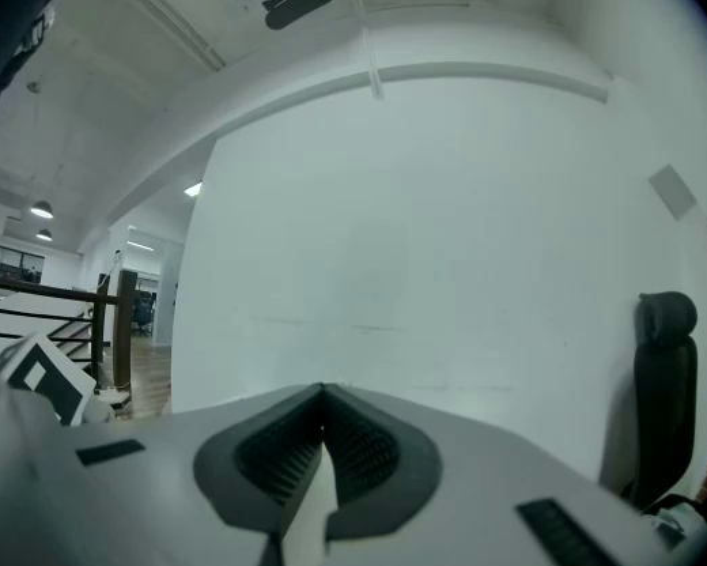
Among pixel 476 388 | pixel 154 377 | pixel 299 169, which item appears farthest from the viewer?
pixel 154 377

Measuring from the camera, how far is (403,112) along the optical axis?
2.119 feet

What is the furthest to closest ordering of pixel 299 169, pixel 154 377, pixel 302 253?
pixel 154 377 → pixel 299 169 → pixel 302 253

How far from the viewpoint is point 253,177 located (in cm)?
76.4

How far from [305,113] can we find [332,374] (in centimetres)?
107.2

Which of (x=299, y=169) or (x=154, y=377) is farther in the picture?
(x=154, y=377)

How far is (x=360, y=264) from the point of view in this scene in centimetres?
60.4

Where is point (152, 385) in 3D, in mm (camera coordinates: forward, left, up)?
(1724, 2518, -1341)

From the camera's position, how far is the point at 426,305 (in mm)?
547

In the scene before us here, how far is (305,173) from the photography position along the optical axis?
2.295ft

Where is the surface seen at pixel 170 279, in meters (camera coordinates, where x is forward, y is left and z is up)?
(2.966, 3.408, 0.066)

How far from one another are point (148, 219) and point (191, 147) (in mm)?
2881

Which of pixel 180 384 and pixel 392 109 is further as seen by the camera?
pixel 180 384

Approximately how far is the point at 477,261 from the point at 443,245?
104mm

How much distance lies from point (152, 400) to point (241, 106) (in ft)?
9.740

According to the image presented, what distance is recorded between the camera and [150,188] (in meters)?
1.245

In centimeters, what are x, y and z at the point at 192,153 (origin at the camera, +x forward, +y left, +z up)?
(99.6, 106.5, 89.5)

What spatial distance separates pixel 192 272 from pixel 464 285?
1.074 meters

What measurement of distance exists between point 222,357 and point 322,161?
846 millimetres

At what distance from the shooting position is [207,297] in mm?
732

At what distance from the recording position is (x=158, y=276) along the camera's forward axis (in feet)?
9.830

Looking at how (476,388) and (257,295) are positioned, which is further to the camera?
(257,295)

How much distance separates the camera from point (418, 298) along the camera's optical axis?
55.4cm
